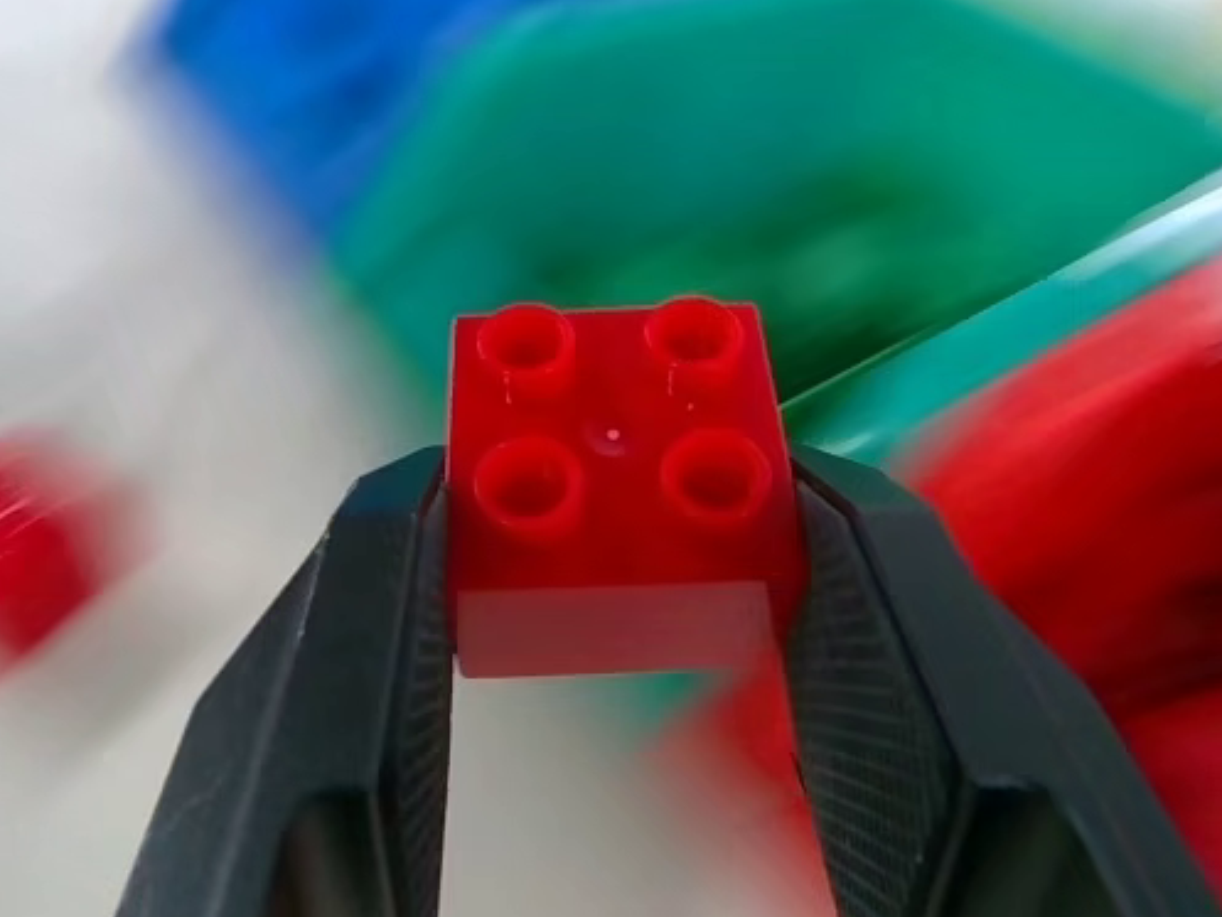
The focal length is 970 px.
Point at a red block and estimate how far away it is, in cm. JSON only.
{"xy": [620, 485], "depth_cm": 8.8}
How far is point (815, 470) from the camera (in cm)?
8.6
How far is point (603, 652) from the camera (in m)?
0.09
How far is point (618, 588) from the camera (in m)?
0.08
